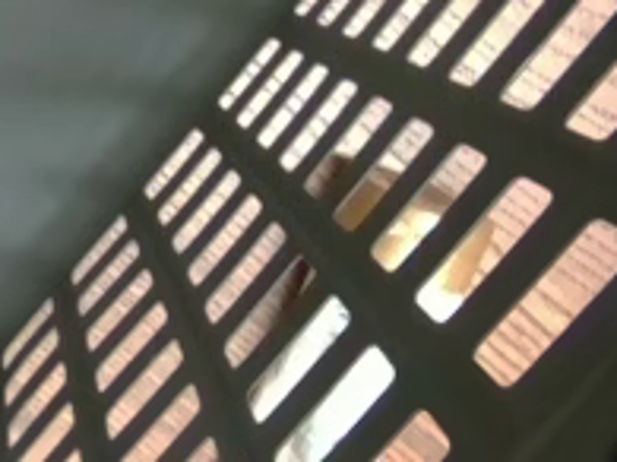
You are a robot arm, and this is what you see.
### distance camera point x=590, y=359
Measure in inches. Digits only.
5.6

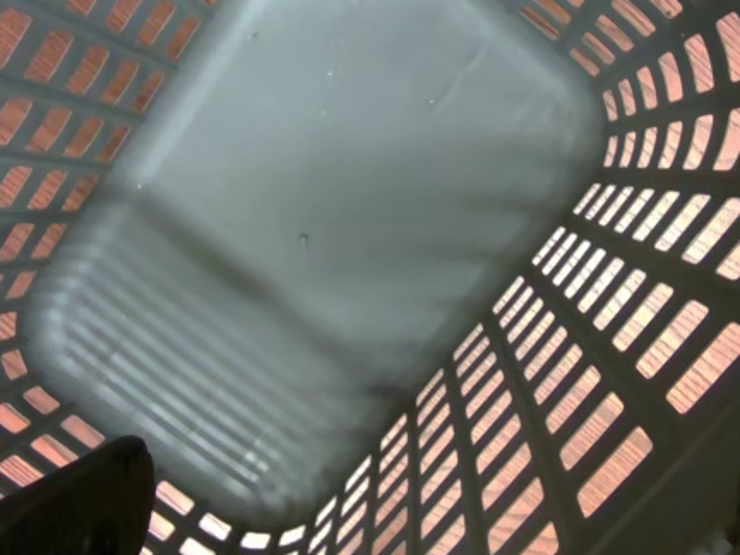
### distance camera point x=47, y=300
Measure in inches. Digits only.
15.0

